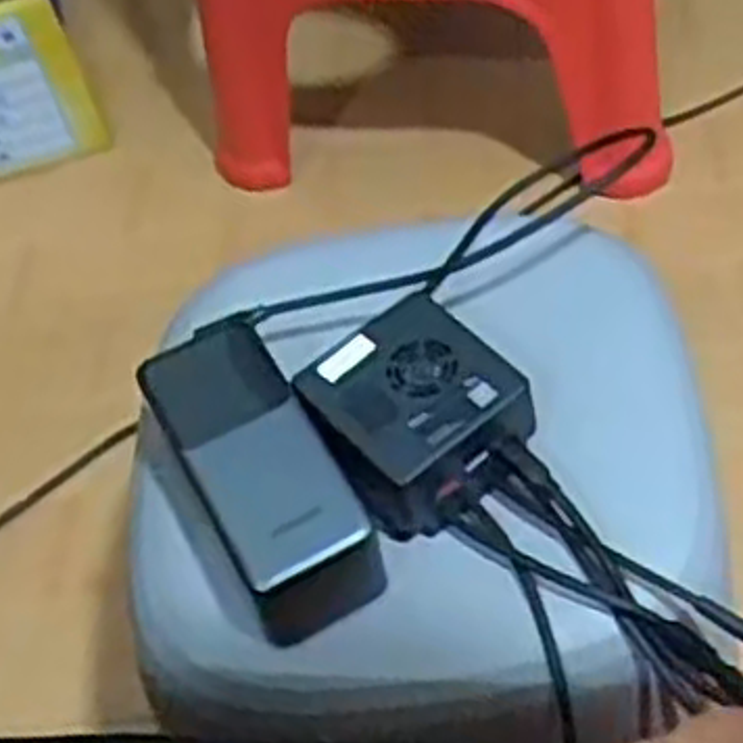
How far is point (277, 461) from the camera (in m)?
0.522
